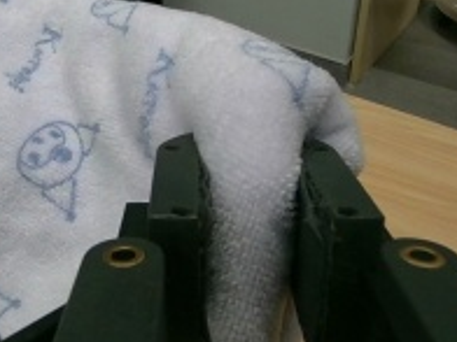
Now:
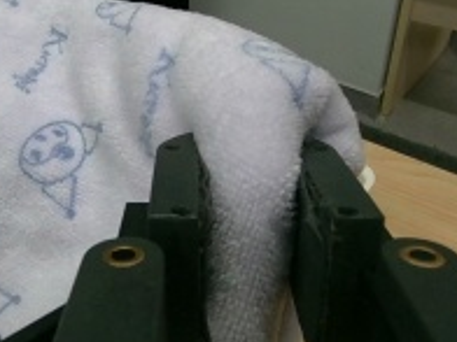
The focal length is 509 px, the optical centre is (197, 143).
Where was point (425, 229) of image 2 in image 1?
hidden
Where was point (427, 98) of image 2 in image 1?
[395, 66]
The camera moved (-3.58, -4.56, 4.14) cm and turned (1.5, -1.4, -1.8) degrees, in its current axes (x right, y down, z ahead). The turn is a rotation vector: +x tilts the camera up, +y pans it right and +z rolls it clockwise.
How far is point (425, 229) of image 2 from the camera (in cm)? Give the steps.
Same point in image 1: hidden, so can't triangulate
Estimated depth ≈ 42.0 cm
